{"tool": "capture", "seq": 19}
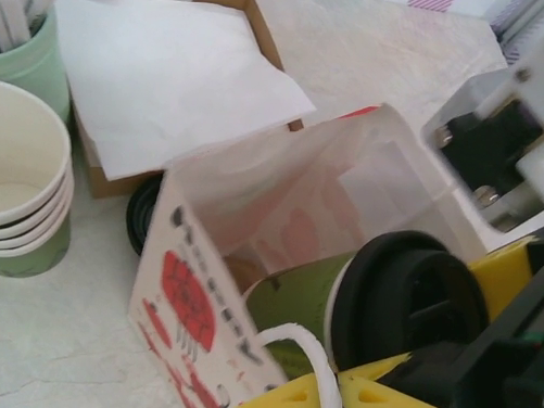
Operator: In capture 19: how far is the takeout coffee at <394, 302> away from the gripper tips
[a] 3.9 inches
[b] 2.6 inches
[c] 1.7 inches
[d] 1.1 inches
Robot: [b]
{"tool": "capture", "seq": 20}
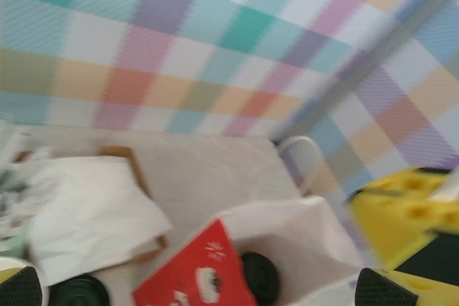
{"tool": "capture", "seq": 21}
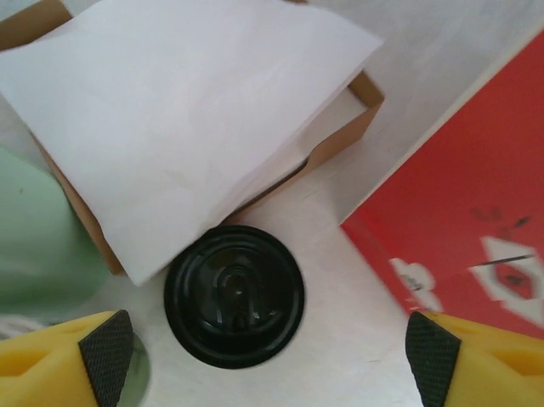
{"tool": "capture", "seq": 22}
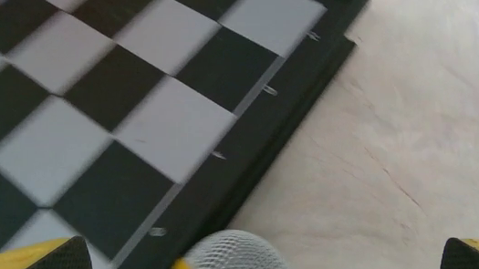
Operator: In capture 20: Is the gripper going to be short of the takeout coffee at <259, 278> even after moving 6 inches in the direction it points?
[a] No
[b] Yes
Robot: [b]
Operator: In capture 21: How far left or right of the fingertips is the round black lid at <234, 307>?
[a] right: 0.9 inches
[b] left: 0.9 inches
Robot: [b]
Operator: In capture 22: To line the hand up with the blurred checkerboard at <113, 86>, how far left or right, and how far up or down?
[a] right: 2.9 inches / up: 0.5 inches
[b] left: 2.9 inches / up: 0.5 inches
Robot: [b]
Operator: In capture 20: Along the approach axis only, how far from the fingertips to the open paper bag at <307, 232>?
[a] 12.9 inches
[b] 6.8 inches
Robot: [a]
